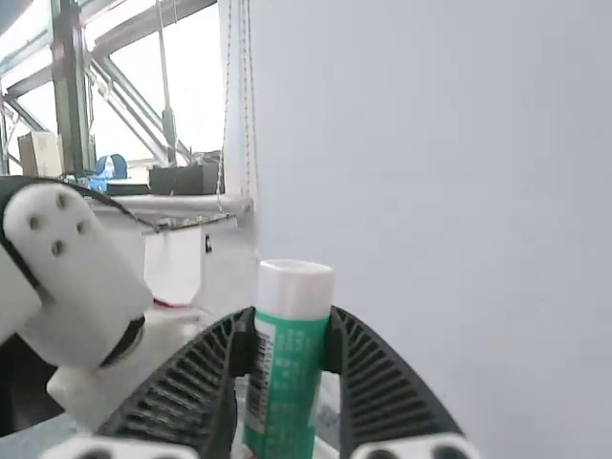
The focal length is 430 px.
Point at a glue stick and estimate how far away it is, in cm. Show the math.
Position in the image: (294, 289)
Edge pixels: (257, 357), (322, 364)
Size in pixels = √((322 − 257)² + (364 − 357)²) = 65 px
Actual size ≈ 1.8 cm
Distance = focal length × actual size / size in pixels = 430 × 1.8 / 65 = 11.9 cm
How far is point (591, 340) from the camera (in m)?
0.368
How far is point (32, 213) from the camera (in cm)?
12.7
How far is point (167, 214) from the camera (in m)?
0.737
